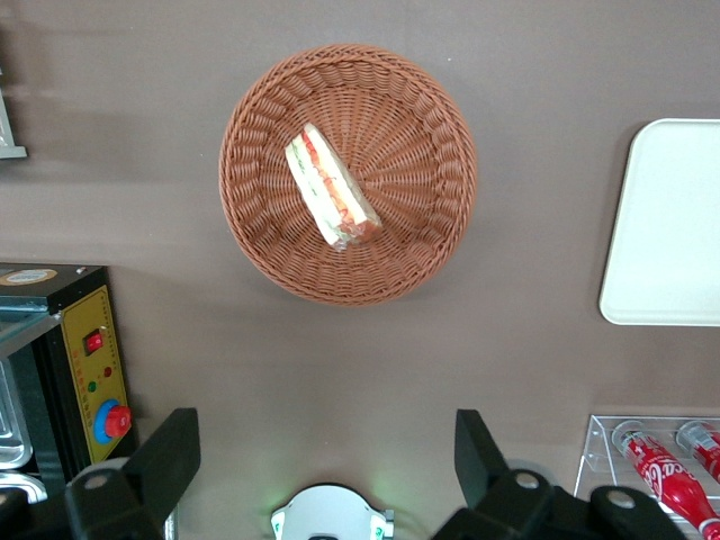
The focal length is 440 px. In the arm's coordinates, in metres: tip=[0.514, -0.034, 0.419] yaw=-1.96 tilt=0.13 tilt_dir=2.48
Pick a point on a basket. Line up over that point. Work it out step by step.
Basket: at (388, 118)
Where the gripper would land: (363, 221)
Offset right in the image: about 0.032 m
Offset up in the image: about 0.125 m
Image right, in the arm's axes = (cos(yaw), sin(yaw)) = (cos(-1.96), sin(-1.96)) = (-0.379, -0.925)
Image up, in the arm's axes = (-sin(yaw), cos(yaw)) = (0.925, -0.379)
Move = offset right * image right + offset up * image up = 0.032 * (-0.379, -0.925) + 0.125 * (0.925, -0.379) = (0.103, -0.077) m
Target = tip + move = (0.514, -0.034) + (0.103, -0.077) = (0.617, -0.111) m
Distance to move = sqrt(0.103^2 + (-0.077)^2) = 0.129 m
Lined up before the move (within 0.02 m)? 0.129 >= 0.02, so no
